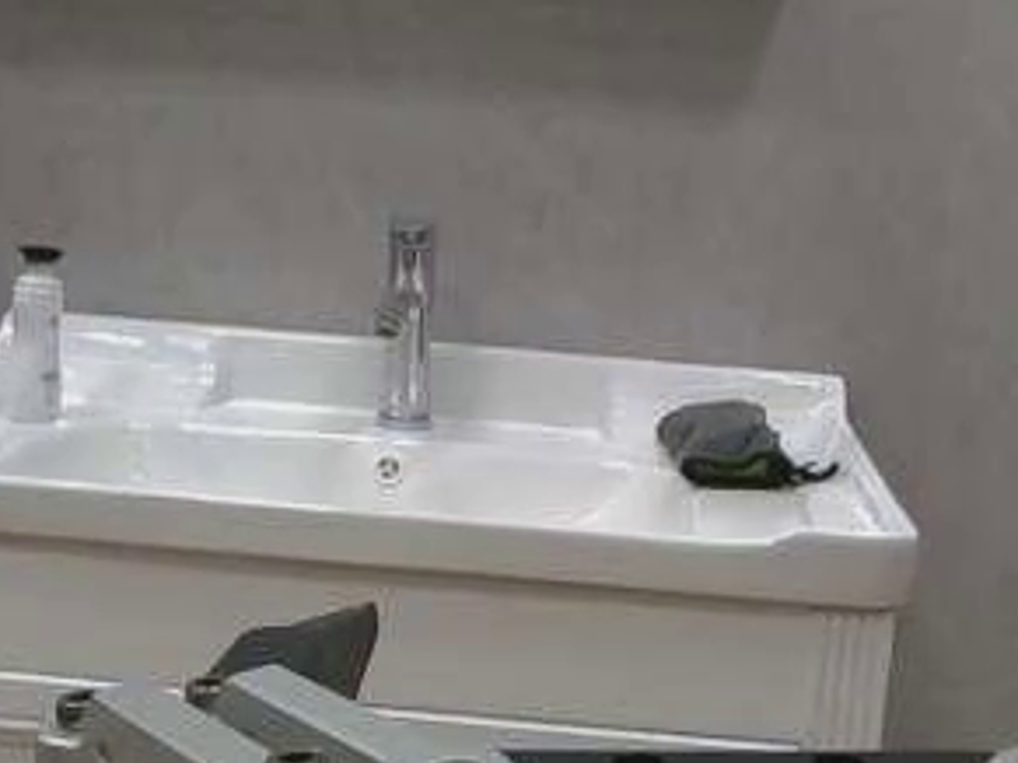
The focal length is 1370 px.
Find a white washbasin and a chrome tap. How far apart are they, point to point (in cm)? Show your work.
White washbasin: at (208, 439), depth ≈ 116.6 cm
Chrome tap: at (400, 323), depth ≈ 120.8 cm
Difference across the image ≈ 18.6 cm
Depth difference = 120.8 − 116.6 = 4.2 cm
Straight-line distance = √(difference across the image² + depth difference²) = √(18.6² + 4.2²) = 19.1 cm
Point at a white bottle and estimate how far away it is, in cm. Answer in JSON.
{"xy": [36, 306], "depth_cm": 112.0}
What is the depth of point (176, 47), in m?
1.261
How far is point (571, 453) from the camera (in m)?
1.208
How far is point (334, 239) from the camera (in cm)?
127.7
